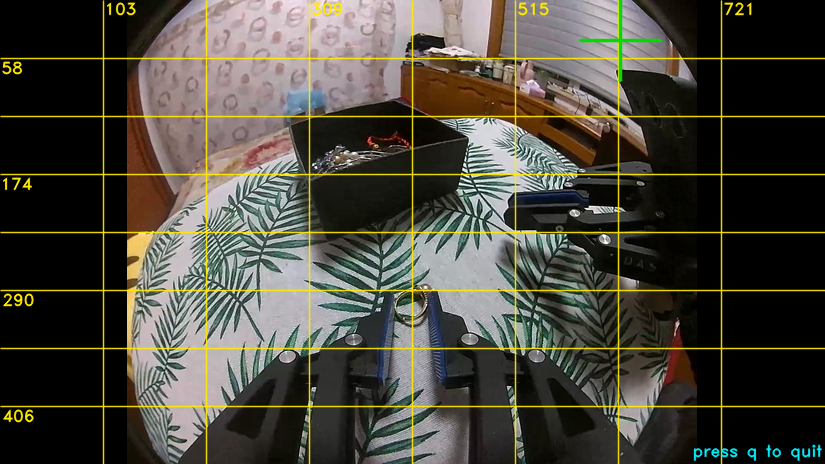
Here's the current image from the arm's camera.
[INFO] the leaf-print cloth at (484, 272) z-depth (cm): 15
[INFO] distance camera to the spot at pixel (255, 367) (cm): 9
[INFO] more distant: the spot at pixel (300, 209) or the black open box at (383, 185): spot at pixel (300, 209)
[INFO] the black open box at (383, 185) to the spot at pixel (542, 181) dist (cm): 21
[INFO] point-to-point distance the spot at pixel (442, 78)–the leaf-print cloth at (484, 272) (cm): 182
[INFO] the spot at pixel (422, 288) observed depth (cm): 14
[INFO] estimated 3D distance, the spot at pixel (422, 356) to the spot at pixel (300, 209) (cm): 16
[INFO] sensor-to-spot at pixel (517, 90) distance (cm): 104
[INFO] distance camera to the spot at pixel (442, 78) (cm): 138
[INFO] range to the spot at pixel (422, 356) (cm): 11
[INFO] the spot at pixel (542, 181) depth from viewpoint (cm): 23
